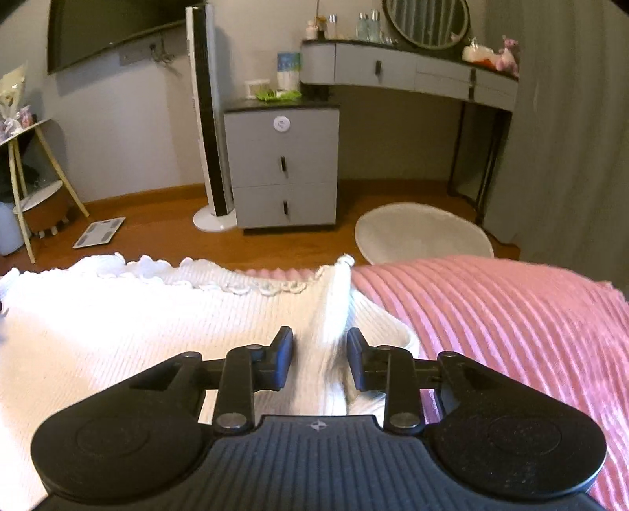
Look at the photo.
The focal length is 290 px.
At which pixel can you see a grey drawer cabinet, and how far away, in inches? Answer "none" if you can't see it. (283, 169), 39 inches
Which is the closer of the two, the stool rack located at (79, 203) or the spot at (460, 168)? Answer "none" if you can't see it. none
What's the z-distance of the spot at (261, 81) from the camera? 41 inches
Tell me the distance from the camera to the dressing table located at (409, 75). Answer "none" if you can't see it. 32 inches
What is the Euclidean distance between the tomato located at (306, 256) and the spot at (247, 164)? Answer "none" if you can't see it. none
